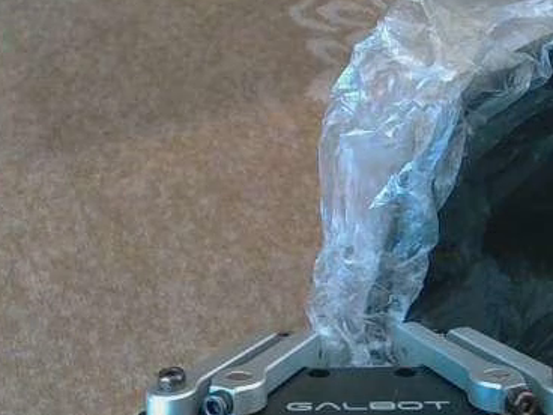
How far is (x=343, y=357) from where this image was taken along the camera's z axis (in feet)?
0.54

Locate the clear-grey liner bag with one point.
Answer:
[436, 98]

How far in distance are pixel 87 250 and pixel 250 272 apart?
0.12 metres

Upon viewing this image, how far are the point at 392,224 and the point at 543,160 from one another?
0.272 ft

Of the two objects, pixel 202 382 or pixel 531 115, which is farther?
pixel 531 115

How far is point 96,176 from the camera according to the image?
1.572 ft

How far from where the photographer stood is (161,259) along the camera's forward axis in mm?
459

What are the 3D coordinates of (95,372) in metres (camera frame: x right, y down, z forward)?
(-0.122, 0.111, 0.416)

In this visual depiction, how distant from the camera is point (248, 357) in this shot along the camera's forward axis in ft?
0.49

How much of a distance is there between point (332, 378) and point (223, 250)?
333 mm

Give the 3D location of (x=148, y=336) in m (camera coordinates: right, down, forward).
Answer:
(-0.090, 0.091, 0.433)

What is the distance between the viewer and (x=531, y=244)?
0.24 meters

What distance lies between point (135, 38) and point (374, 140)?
0.44 metres

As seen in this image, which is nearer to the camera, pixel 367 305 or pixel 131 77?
pixel 367 305

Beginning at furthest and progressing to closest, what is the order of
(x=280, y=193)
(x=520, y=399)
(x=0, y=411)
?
(x=280, y=193), (x=0, y=411), (x=520, y=399)

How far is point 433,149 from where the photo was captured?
14.8 cm

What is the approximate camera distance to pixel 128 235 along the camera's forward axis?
1.518 ft

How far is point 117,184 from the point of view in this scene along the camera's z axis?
480mm
